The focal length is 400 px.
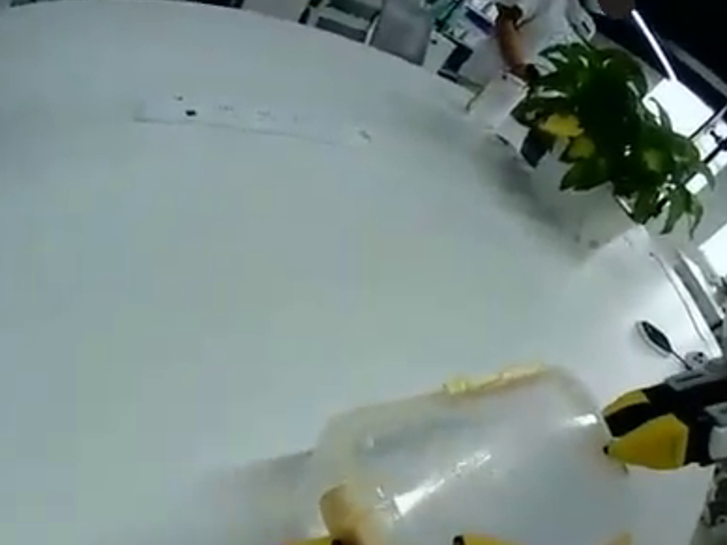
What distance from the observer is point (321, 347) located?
0.760 ft

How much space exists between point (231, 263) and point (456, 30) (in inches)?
175.53

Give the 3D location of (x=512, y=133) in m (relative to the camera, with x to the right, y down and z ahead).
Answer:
(0.386, -0.392, 0.980)

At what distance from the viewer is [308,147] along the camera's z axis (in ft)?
1.28

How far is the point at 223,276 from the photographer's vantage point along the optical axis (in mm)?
234

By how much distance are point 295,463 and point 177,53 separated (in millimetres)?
525

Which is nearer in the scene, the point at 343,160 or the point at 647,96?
the point at 343,160

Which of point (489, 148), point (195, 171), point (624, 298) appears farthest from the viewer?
point (489, 148)

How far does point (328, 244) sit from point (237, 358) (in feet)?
0.41

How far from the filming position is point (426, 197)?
43.2 cm

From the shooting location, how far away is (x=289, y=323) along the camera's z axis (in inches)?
9.18

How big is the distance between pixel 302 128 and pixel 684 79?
20.433 feet

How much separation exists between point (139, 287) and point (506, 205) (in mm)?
500

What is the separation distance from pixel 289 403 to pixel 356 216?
7.40 inches

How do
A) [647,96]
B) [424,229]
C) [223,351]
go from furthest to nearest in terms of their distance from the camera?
1. [647,96]
2. [424,229]
3. [223,351]

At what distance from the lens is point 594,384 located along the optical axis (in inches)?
14.18

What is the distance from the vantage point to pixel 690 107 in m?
3.68

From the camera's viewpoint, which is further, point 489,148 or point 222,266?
point 489,148

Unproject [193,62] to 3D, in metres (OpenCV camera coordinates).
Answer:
(-0.220, -0.282, 0.430)

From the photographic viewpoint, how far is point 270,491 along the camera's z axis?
0.16 m

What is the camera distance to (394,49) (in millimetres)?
2061

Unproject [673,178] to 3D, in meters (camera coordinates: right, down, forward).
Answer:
(0.461, -0.175, 0.463)
